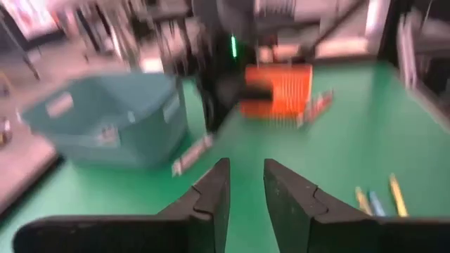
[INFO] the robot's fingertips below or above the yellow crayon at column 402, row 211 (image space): Above.
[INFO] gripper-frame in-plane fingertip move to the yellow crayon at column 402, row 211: 20.2 centimeters to the right and 13.2 centimeters down.
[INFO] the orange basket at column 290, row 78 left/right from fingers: 12.7 centimeters to the right.
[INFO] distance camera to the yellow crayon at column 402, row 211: 27.2 centimeters.
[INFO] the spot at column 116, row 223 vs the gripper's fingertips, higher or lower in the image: Lower.
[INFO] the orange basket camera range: 50.2 centimeters.
